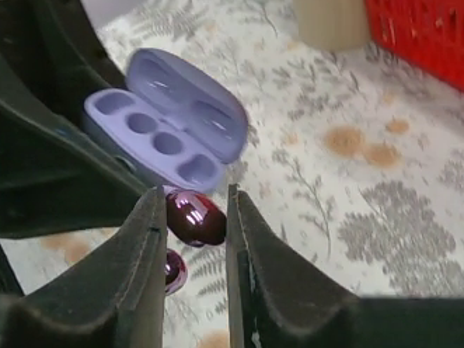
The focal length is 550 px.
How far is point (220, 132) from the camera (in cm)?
21.5
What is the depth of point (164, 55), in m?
0.221
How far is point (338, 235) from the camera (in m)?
0.486
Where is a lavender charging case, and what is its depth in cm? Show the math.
Position in the image: (177, 126)
Endpoints: (122, 90), (225, 163)
Apparent span = √((225 - 122)² + (163 - 90)²) = 126 px
Physical span ≈ 5.4 cm
Depth = focal length × physical span / apparent span = 550 × 5.4 / 126 = 23.6 cm
